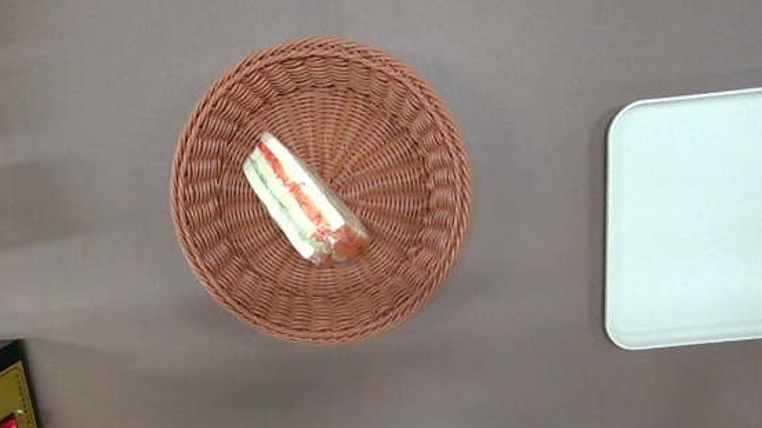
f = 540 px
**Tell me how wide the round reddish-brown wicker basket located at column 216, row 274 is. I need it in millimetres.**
It's about 290 millimetres across.

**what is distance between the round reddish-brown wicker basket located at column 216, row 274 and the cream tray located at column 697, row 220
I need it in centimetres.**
About 51.1 centimetres.

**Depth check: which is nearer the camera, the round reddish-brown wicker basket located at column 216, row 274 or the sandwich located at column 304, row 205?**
The sandwich is nearer the lens.

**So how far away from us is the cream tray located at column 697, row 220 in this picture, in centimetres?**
Estimated at 56.6 centimetres.

